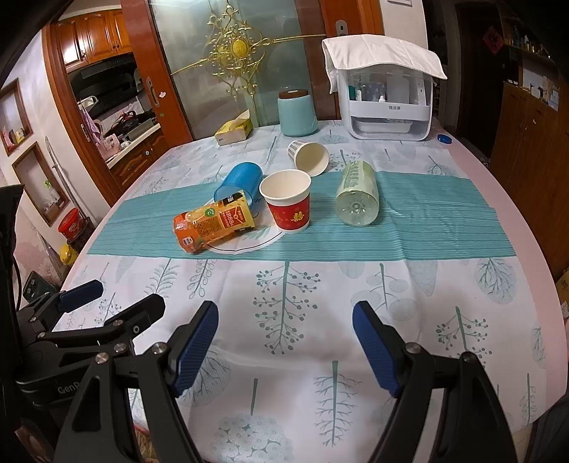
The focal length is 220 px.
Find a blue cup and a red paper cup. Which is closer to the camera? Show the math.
Blue cup: pixel (245, 177), depth ≈ 35.6 cm
Red paper cup: pixel (285, 190), depth ≈ 29.2 cm
Compare the depths: 29.2 < 35.6
Closer: red paper cup
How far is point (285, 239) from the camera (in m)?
0.32
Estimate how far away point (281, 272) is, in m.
0.28
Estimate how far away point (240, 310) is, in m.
0.25
